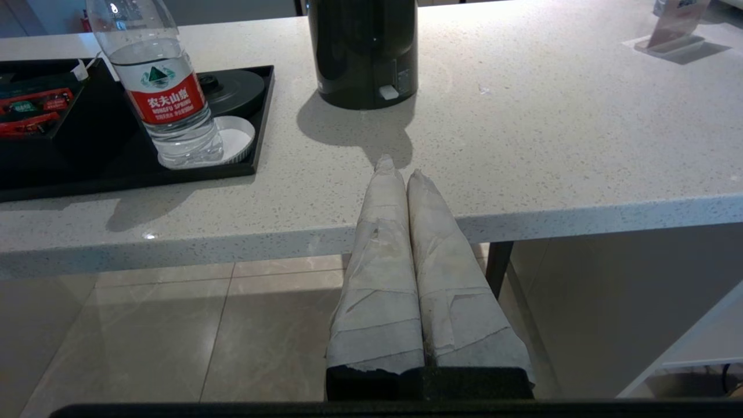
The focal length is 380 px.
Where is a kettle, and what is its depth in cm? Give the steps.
Location: (365, 53)
Edge pixels: (314, 55), (417, 54)
Span in pixels = √((417 − 314)² + (55 − 54)²) = 103 px
Physical span ≈ 11.4 cm
Depth = focal length × physical span ÷ span in pixels = 380 × 11.4 ÷ 103 = 42.1 cm
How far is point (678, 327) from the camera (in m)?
0.56
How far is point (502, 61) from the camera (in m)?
0.48
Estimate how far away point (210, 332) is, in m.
1.20
